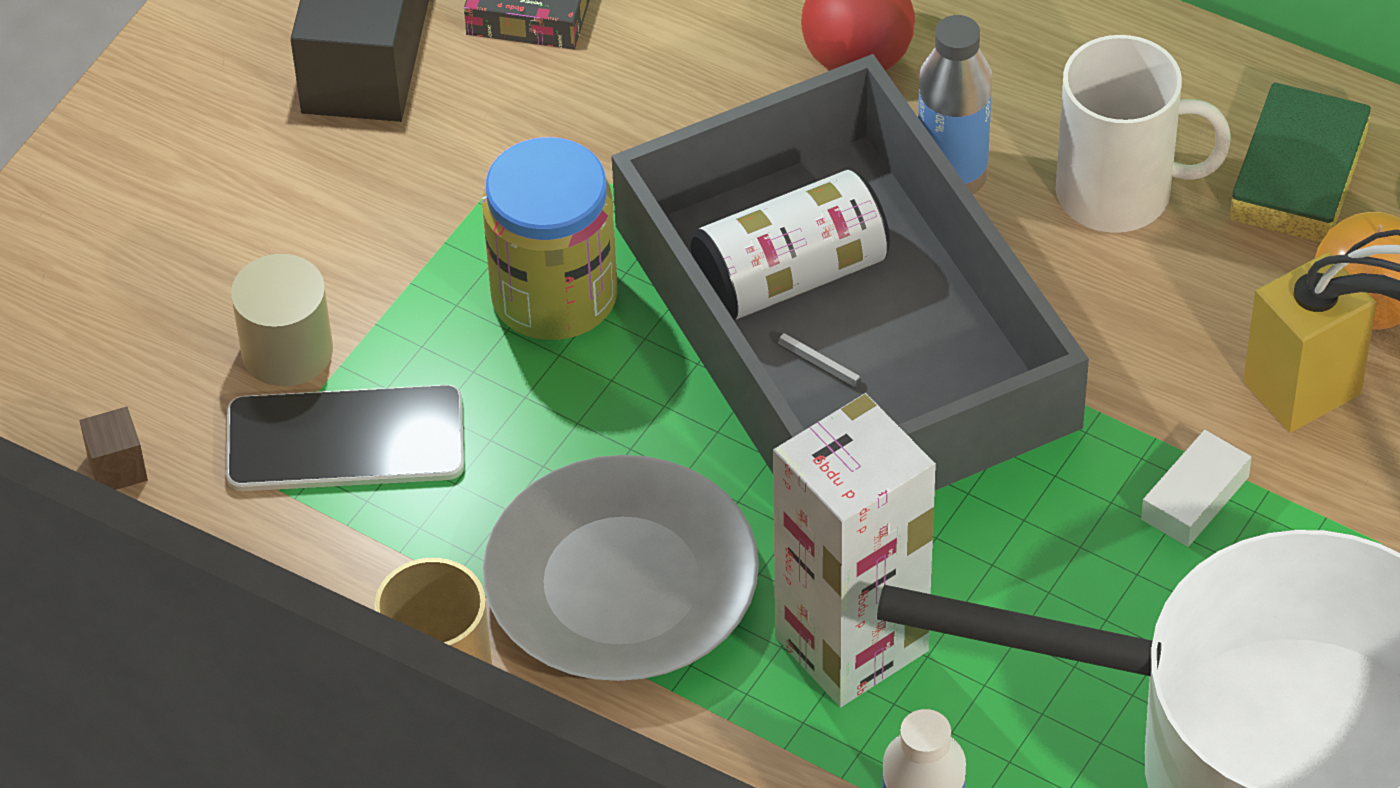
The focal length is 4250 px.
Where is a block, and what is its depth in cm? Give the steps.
Position in the image: (1196, 488)
Edges: (1160, 529), (1232, 446)
Span in the image = √((1232 − 1160)² + (529 − 446)²) = 110 px
Actual span ≈ 7.6 cm
Depth = focal length × actual span / span in the image = 4250 × 7.6 / 110 = 293.6 cm
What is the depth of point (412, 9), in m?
3.00
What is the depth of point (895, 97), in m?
2.90
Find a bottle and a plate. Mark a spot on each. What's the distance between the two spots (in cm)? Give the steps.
Bottle: at (958, 98), depth ≈ 286.1 cm
Plate: at (620, 567), depth ≈ 275.3 cm
Offset across the image ≈ 38.4 cm
Depth offset = 286.1 − 275.3 = 10.8 cm
Distance = √(offset across the image² + depth offset²) = √(38.4² + 10.8²) = 39.9 cm
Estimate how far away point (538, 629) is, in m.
2.71
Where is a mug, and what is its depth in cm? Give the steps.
Position in the image: (1125, 133)
Edges: (1065, 66), (1169, 194)
Span in the image = √((1169 − 1065)² + (194 − 66)²) = 165 px
Actual span ≈ 11.9 cm
Depth = focal length × actual span / span in the image = 4250 × 11.9 / 165 = 306.5 cm
